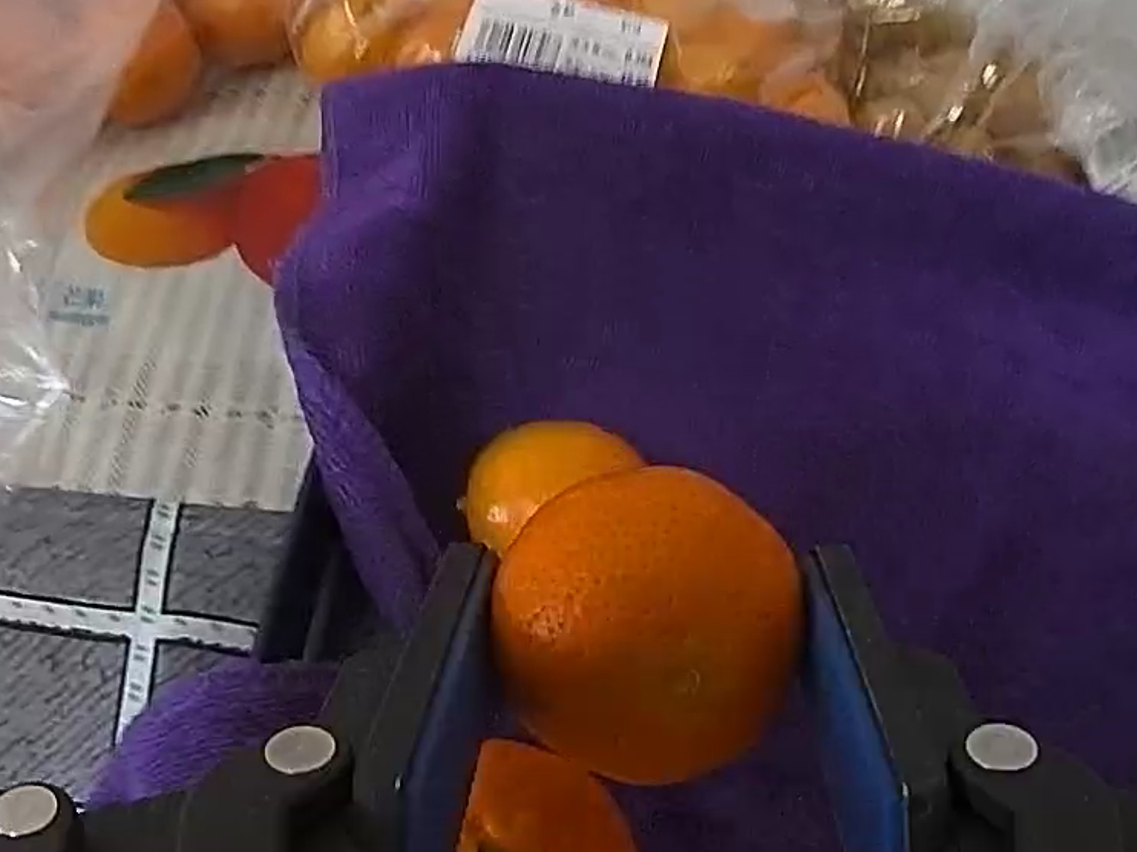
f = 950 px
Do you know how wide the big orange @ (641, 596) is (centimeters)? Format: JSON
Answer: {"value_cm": 3.6}
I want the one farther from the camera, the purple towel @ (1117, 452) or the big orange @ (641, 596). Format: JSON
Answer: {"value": "purple towel"}
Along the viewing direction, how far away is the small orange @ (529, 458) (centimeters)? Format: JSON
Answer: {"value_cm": 16.0}
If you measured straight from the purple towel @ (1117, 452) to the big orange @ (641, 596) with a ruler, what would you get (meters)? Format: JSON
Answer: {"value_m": 0.171}
